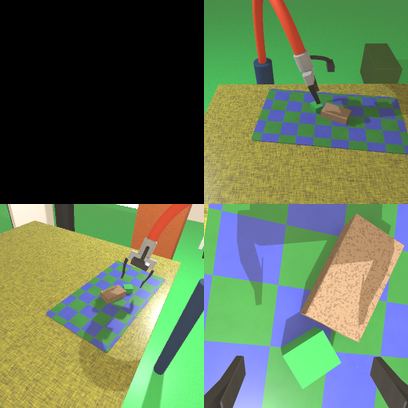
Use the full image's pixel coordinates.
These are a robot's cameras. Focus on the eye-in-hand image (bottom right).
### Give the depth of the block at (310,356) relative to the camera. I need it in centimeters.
13.8

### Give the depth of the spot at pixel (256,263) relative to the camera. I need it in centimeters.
15.3

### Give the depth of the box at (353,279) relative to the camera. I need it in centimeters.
14.3

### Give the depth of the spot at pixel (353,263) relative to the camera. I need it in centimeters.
14.3

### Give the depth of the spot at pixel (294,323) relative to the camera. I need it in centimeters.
16.1

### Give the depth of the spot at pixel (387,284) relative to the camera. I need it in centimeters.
18.4

